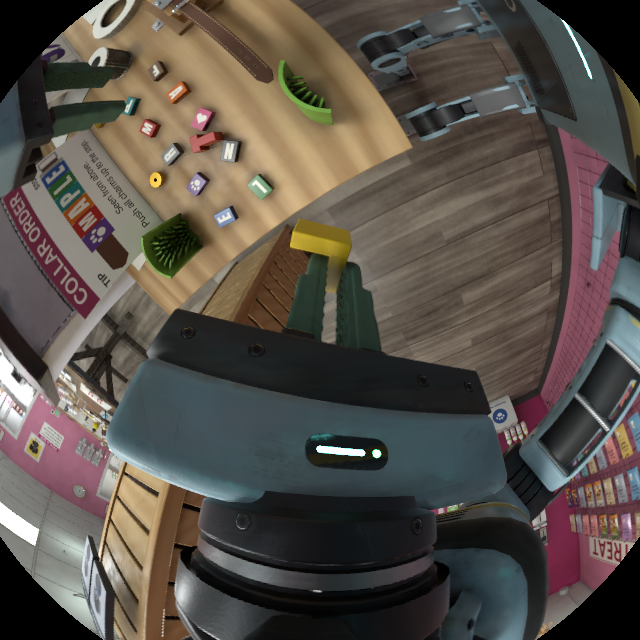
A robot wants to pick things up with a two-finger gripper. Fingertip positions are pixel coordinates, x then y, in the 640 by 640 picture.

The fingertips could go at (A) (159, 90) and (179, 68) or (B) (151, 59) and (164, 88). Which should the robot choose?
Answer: B

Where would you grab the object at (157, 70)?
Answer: [[149, 81], [170, 61]]

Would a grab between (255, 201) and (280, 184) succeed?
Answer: Yes

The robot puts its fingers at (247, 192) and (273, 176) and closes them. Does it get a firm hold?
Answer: Yes

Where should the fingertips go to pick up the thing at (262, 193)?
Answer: [[250, 196], [273, 175]]

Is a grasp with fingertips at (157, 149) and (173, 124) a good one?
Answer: No

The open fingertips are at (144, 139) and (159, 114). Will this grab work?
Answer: Yes

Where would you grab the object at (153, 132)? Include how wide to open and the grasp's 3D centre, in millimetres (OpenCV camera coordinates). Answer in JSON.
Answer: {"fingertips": [[146, 140], [158, 115]], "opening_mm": 44, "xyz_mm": [-249, -285, 194]}

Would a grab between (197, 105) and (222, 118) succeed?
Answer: Yes

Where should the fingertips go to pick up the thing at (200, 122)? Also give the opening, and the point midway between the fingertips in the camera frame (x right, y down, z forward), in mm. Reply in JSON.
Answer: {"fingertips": [[190, 118], [217, 124]], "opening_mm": 47, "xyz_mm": [-155, -267, 202]}

